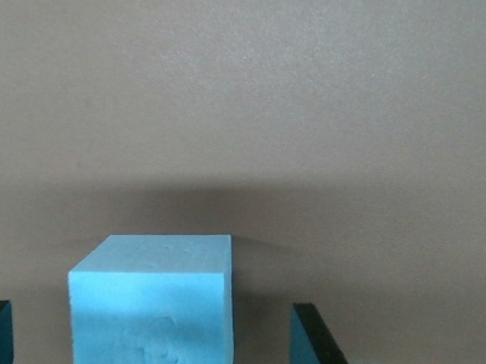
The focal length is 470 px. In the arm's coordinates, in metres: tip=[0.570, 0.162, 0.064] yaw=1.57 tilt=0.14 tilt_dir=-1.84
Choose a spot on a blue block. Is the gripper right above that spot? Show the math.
Blue block: at (151, 330)
Spot straight below the gripper: (153, 312)
Error right in the picture ≈ 0.000 m
Error up in the picture ≈ -0.004 m
Picture right, in the arm's axes = (cos(yaw), sin(yaw)) = (cos(1.57), sin(1.57)) = (0.001, 1.000)
Picture up, in the arm's axes = (-sin(yaw), cos(yaw)) = (-1.000, 0.001)
Move = error right * picture right + error up * picture up = 0.000 * (0.001, 1.000) + (-0.004) * (-1.000, 0.001) = (0.004, 0.000) m
New position = tip + move = (0.570, 0.162) + (0.004, 0.000) = (0.574, 0.162) m
Distance to move = sqrt(0.004^2 + 0.000^2) = 0.004 m
Lined up (within 0.02 m)? 0.004 < 0.02, so yes
